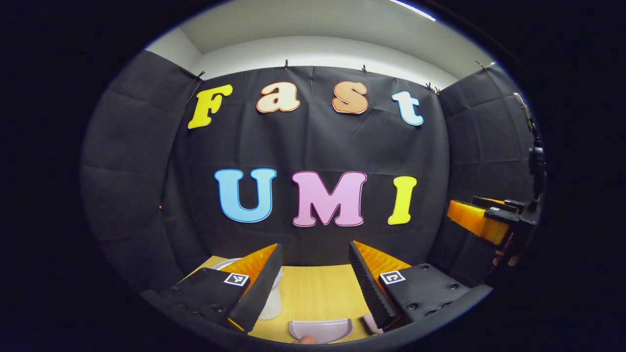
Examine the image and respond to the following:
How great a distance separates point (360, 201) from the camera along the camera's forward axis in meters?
0.64

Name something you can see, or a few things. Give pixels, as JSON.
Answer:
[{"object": "dustpan", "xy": [320, 330]}, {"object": "white ribbed bin", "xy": [272, 303]}, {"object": "small broom", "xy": [369, 322]}, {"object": "desktop", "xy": [313, 298]}]

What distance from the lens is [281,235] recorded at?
65.9cm

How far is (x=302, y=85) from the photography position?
598 mm

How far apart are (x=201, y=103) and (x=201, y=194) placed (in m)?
0.56

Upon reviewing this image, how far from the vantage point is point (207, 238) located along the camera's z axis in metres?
0.67

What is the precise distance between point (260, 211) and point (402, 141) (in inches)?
28.92

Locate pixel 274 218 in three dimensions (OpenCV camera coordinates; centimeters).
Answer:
(-16.6, 19.9, 64.6)

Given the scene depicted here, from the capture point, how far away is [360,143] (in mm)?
625

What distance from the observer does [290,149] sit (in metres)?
0.62

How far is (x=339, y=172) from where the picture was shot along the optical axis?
630mm

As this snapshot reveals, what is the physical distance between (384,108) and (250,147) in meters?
0.64

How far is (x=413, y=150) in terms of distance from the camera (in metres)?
0.63

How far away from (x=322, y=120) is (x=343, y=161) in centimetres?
21.7

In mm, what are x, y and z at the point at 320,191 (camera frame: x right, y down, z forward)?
(34, 61, 629)
